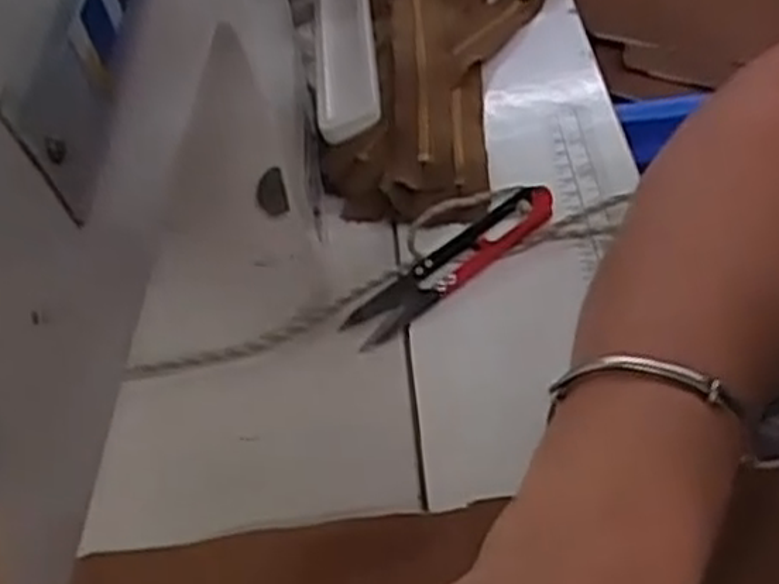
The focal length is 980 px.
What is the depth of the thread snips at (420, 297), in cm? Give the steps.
Opposite edges: (346, 328), (540, 186)
Physical size ≈ 10.0 cm
Size in the image = √((540 − 346)² + (328 − 186)²) = 240 px
Depth = focal length × physical size ÷ size in the image = 980 × 10.0 ÷ 240 = 40.8 cm
